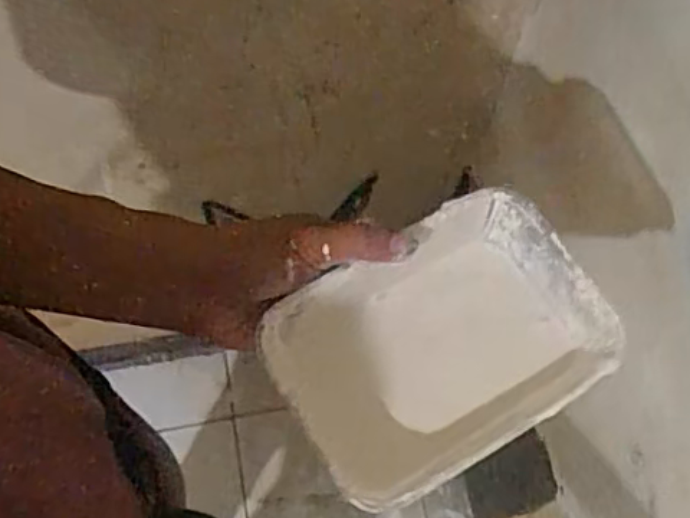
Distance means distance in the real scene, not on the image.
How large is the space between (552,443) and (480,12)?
0.50m

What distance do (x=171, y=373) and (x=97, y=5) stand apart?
2.830ft

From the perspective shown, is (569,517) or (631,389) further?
(569,517)

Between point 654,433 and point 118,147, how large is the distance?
0.55 m

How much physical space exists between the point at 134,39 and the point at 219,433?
848 millimetres

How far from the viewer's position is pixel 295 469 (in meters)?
1.36

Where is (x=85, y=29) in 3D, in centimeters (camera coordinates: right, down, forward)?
(-21.9, -19.3, 67.9)

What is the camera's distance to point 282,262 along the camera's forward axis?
0.42m

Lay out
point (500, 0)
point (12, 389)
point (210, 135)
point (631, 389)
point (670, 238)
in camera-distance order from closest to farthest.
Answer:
point (12, 389), point (670, 238), point (631, 389), point (500, 0), point (210, 135)

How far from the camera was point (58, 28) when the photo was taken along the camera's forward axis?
2.188 feet

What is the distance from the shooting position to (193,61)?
75.5 cm

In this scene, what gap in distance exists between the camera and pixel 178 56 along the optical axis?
0.74 m

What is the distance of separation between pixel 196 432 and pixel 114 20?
88.1 centimetres

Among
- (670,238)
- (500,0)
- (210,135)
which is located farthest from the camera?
(210,135)

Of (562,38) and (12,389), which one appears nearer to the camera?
(12,389)

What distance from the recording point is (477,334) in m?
0.46

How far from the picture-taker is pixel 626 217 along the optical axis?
2.181 ft

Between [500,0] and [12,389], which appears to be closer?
[12,389]

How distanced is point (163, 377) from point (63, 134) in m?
0.73

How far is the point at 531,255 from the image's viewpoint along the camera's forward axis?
448 millimetres

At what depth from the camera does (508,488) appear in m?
1.32

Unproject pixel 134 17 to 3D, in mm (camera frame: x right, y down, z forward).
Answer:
(-180, -206, 688)

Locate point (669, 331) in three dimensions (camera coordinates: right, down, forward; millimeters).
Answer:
(245, 55, 609)
